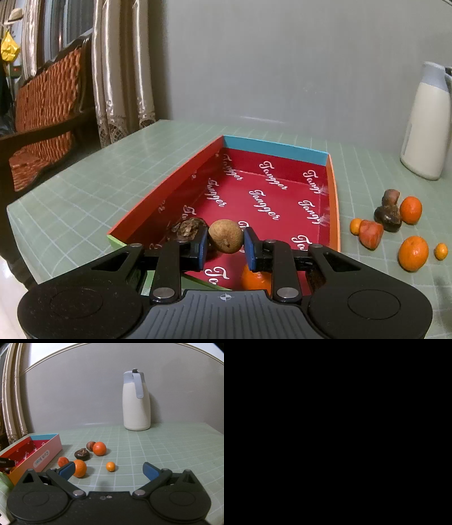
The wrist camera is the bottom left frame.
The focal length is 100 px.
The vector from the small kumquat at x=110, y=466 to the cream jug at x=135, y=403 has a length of 287 millimeters.
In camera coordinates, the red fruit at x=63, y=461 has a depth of 236 millimeters.
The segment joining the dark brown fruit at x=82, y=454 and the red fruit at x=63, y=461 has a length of 54 millimeters.
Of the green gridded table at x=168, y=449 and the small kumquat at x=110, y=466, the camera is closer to the small kumquat.
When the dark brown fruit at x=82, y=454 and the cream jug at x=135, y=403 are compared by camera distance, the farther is the cream jug.
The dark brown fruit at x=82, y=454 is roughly 38 millimeters across.
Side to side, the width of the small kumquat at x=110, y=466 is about 21 millimeters.
